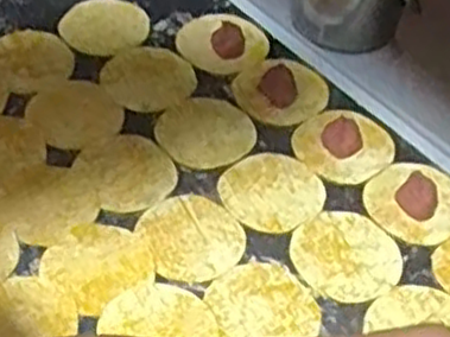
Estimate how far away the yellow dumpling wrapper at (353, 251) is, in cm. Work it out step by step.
Opposite edges: (289, 257), (402, 257)
Actual size ≈ 8.9 cm
Size in the image = 402 − 289 = 113 px
Focal length ≈ 850 px
Distance = focal length × actual size / size in the image = 850 × 8.9 / 113 = 66.9 cm
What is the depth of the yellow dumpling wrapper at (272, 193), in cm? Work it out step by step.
Opposite edges: (217, 193), (326, 193)
Actual size ≈ 9.1 cm
Size in the image = 326 − 217 = 109 px
Distance = focal length × actual size / size in the image = 850 × 9.1 / 109 = 71.0 cm
